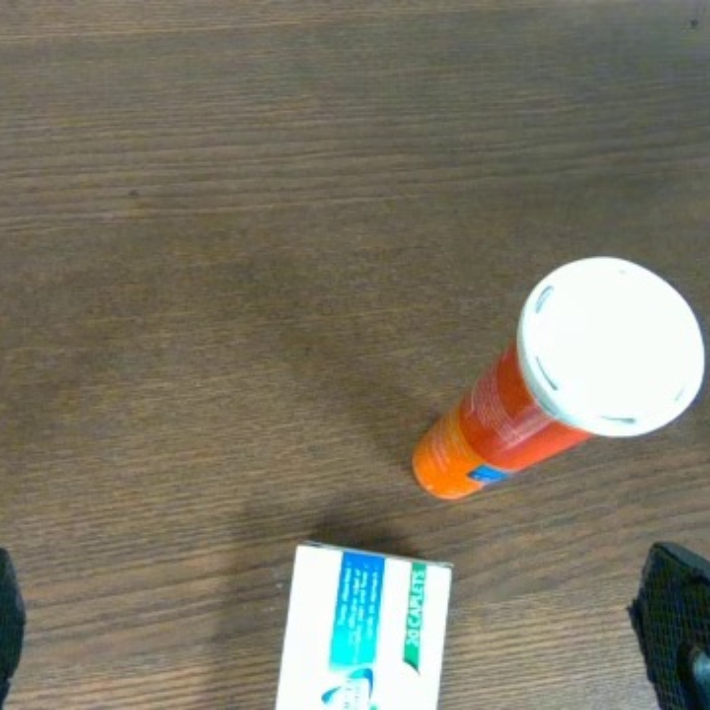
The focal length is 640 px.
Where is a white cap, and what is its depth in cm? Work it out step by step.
Pixel: (612, 352)
Edge pixels: (519, 346), (703, 346)
Size in pixels = 703 - 519 = 184 px
Actual size ~ 3.4 cm
Depth = focal length * actual size / size in pixels = 640 * 3.4 / 184 = 11.8 cm
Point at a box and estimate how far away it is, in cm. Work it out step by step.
Pixel: (365, 628)
Edge pixels: (286, 624), (442, 644)
Size in pixels = sqrt((442 - 286)**2 + (644 - 624)**2) = 157 px
Actual size ~ 5.0 cm
Depth = focal length * actual size / size in pixels = 640 * 5.0 / 157 = 20.4 cm
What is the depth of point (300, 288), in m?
0.27
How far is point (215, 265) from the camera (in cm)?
26.9
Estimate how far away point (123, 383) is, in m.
0.25
